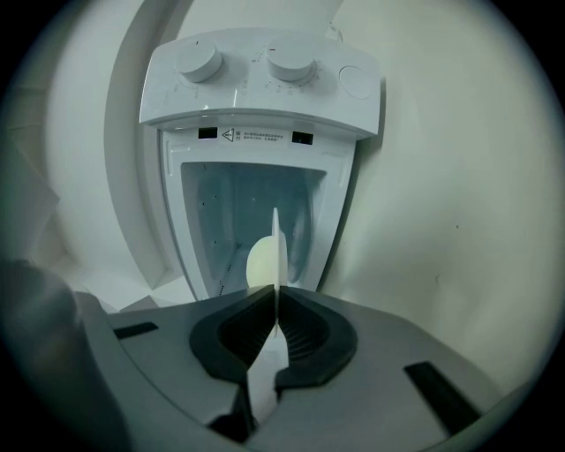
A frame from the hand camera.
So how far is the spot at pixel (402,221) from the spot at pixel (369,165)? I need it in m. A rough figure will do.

0.08

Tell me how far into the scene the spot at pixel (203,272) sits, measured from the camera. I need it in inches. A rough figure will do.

8

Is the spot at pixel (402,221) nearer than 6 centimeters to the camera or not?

no

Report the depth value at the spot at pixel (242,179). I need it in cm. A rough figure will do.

38

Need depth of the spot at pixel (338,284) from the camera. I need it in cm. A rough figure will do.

19

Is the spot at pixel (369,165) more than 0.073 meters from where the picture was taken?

yes

